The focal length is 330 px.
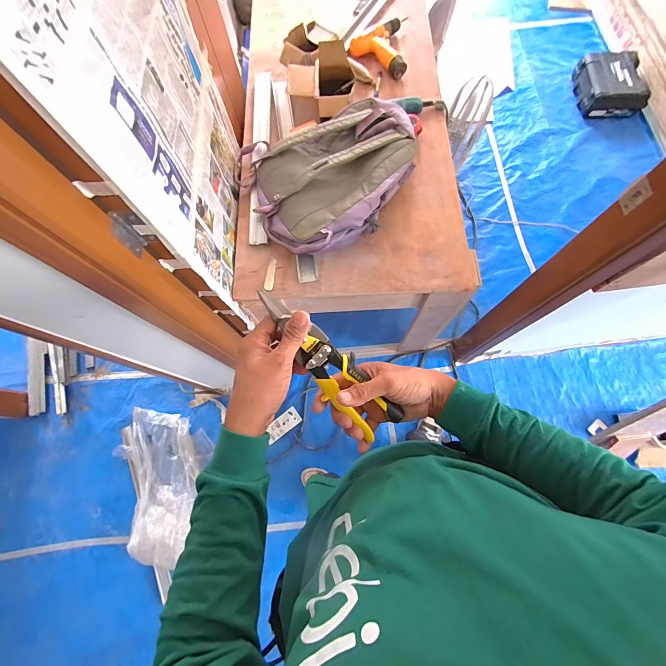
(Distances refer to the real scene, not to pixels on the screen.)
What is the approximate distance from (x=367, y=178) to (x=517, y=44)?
187.0 centimetres

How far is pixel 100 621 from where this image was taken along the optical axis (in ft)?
4.114

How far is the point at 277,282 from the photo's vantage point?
84.3cm

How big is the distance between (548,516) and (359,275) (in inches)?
26.02

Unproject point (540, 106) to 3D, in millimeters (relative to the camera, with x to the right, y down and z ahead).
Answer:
(1124, -1224, 1791)

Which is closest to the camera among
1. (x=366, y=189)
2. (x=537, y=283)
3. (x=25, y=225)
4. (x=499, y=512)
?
(x=499, y=512)

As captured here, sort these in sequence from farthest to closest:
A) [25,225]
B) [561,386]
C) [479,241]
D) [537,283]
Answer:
1. [479,241]
2. [561,386]
3. [537,283]
4. [25,225]

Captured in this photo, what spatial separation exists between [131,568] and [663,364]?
2.279 meters

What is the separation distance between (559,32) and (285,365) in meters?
2.656

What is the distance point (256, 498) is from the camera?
0.365m

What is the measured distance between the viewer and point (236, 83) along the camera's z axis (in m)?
0.996

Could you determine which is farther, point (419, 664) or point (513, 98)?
point (513, 98)

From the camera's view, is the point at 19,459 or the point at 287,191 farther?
the point at 19,459

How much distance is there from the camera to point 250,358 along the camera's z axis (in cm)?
37.6

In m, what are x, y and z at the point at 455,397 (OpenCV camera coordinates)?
(0.156, 0.082, 0.420)

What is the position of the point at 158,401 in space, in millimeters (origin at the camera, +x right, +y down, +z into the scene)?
(-767, 301, 1456)

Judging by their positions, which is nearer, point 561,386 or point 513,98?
point 561,386

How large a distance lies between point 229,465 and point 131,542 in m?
1.269

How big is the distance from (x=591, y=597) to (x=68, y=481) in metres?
1.780

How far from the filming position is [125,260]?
1.575 feet

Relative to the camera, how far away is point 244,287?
848 mm

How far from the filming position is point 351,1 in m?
1.106

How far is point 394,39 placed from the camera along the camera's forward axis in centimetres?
103.6
